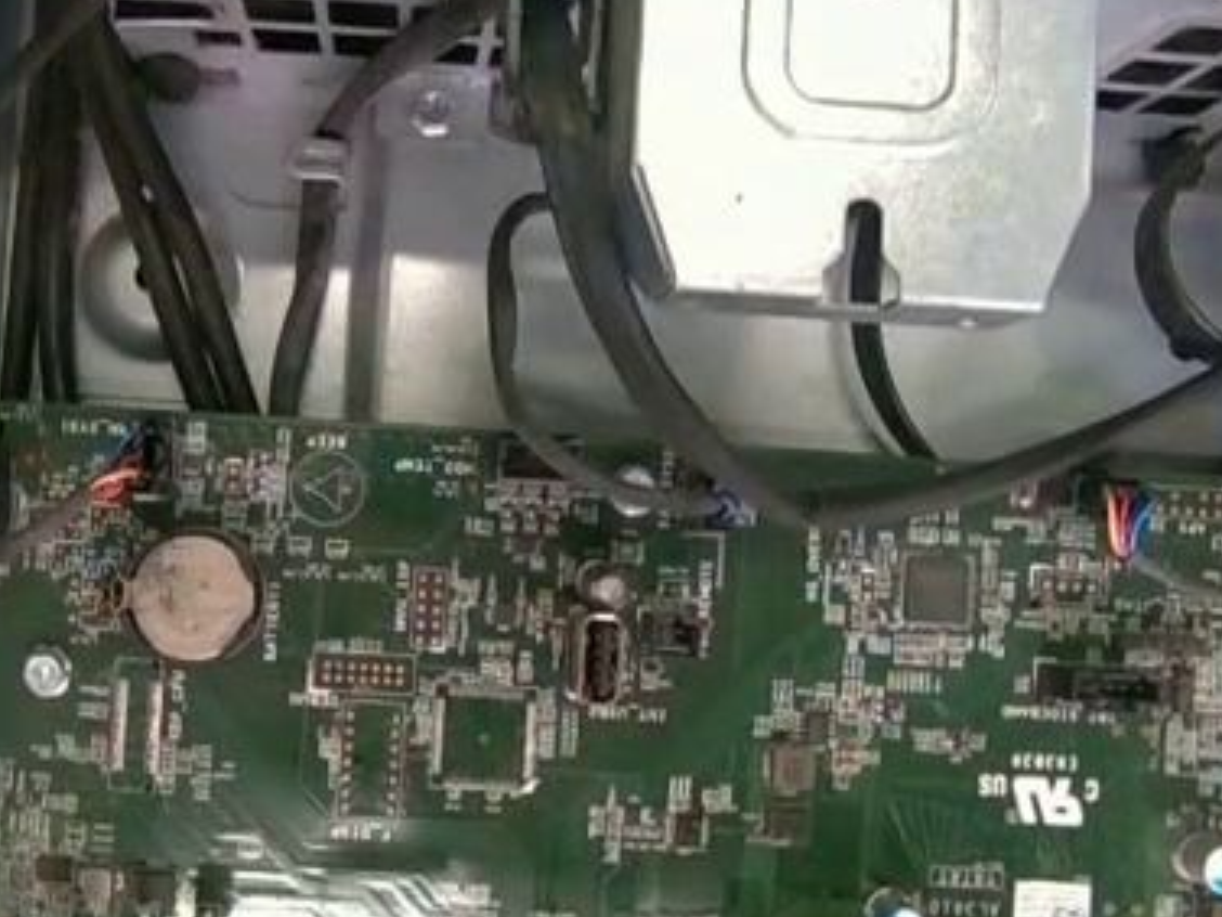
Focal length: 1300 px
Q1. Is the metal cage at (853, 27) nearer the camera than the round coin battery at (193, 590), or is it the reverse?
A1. metal cage

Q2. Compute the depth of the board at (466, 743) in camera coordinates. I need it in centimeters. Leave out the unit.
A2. 21.2

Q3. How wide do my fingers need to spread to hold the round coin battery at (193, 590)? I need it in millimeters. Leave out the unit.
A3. 22

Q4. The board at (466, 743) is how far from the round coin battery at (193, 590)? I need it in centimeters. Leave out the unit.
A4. 5.1

